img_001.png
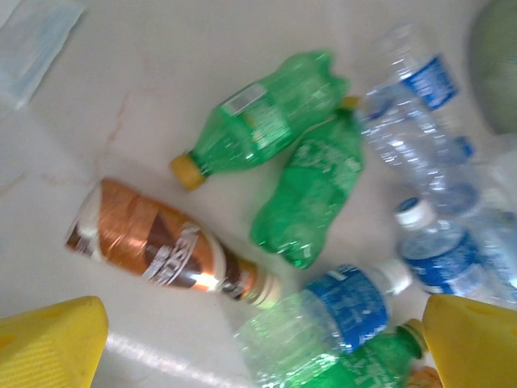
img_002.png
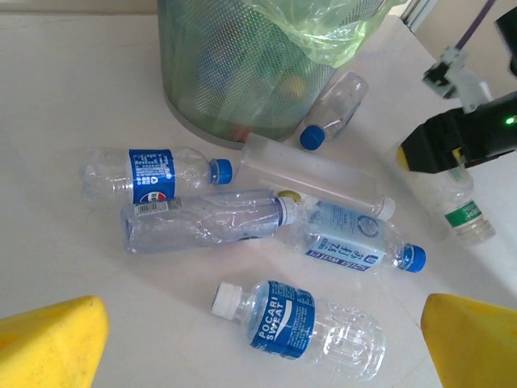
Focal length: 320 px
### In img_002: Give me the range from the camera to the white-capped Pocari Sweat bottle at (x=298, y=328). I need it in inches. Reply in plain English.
Looks like 10.9 in.

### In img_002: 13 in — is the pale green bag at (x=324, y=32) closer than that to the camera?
Yes.

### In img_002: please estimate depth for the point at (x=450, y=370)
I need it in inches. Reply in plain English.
About 3.2 in from the camera.

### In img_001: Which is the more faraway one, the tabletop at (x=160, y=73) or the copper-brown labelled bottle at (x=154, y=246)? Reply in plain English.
The tabletop is farther.

